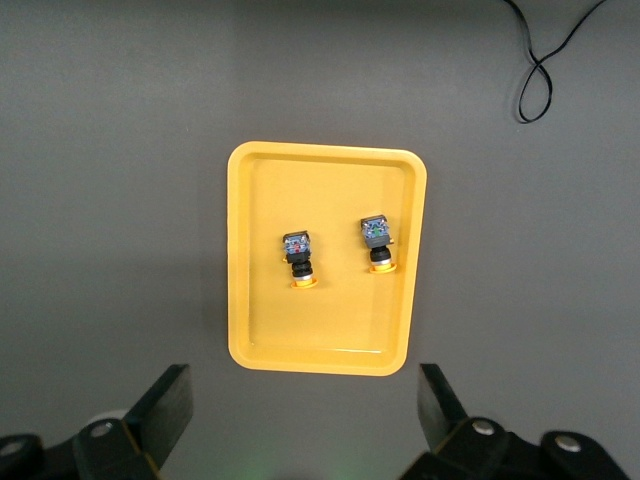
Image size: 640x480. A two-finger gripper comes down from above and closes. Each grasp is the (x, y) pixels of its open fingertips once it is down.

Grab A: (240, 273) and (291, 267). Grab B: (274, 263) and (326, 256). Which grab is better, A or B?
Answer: B

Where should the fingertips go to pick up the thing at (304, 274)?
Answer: [[282, 260], [319, 254]]

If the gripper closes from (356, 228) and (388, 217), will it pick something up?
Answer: Yes

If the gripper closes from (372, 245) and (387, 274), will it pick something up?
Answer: No

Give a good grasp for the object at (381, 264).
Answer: [[358, 246], [398, 237]]

